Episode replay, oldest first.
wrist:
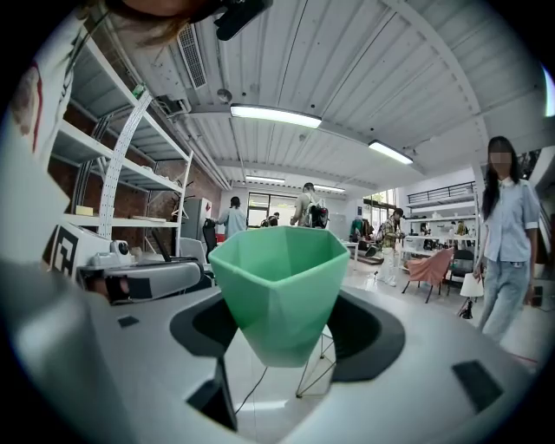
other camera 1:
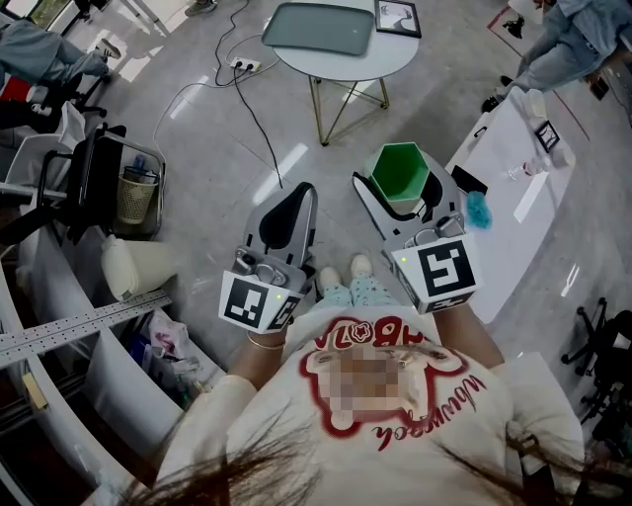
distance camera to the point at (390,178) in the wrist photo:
3.48 meters.
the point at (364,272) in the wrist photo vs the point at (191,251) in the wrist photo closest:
The point at (191,251) in the wrist photo.
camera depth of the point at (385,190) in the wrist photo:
4.13 meters.
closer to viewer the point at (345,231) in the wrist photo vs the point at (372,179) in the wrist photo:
The point at (372,179) in the wrist photo.
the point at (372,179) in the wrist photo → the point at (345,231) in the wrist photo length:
2.48 meters.
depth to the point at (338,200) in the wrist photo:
5.45 meters.
